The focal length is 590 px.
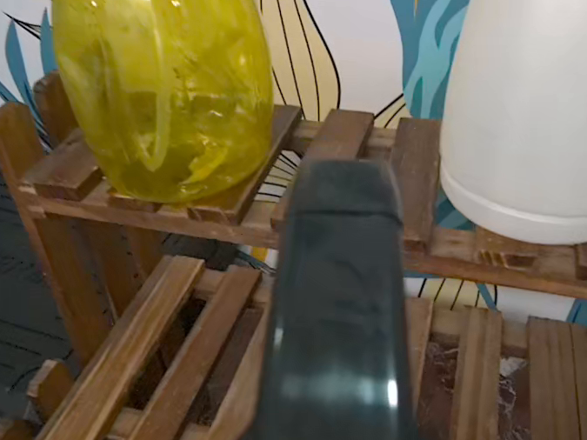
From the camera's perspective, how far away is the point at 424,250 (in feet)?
0.774

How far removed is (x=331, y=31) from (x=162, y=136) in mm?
289

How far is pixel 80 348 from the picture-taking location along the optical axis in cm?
36.0

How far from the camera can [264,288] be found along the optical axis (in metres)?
0.406

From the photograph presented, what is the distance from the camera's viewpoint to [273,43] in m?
0.520

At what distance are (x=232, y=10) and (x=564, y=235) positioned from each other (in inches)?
6.08

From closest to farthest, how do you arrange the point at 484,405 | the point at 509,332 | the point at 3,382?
the point at 484,405 → the point at 509,332 → the point at 3,382

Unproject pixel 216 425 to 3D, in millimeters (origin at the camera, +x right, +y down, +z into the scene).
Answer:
(-41, 103, 319)

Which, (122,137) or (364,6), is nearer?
(122,137)

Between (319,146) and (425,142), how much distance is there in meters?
0.053

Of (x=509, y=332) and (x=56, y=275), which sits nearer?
(x=56, y=275)

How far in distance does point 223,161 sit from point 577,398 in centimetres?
22.6

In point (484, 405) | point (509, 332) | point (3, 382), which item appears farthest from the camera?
point (3, 382)

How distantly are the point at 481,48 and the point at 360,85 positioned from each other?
1.000 feet

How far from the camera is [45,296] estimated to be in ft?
1.704

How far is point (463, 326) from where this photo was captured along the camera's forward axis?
36.0 cm

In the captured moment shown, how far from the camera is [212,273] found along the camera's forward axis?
0.424 metres

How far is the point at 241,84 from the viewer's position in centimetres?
25.0

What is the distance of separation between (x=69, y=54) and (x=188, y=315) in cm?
21.6

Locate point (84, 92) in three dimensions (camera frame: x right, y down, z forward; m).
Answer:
(-0.083, -0.048, 0.239)

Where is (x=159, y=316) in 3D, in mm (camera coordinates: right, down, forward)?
(-86, 58, 385)

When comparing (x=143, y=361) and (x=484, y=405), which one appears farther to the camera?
(x=143, y=361)

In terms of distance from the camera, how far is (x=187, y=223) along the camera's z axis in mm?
269
